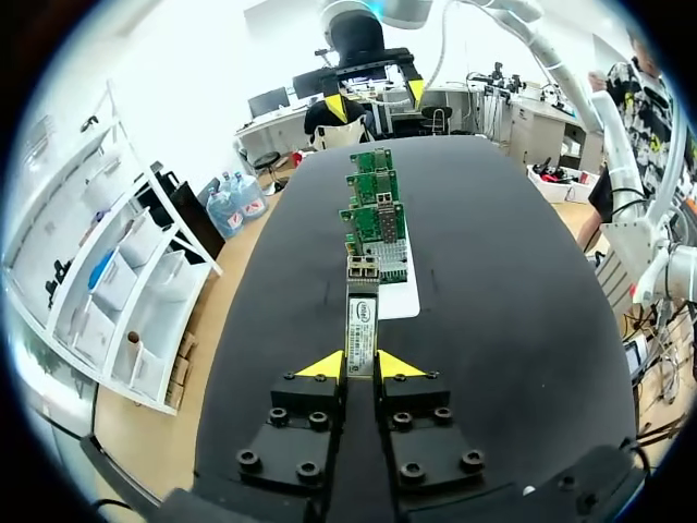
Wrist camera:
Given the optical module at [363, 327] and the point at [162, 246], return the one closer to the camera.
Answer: optical module at [363, 327]
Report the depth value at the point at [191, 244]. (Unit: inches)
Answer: 53.1
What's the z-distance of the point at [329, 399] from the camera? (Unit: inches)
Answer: 3.0
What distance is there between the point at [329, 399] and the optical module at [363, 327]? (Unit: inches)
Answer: 1.6
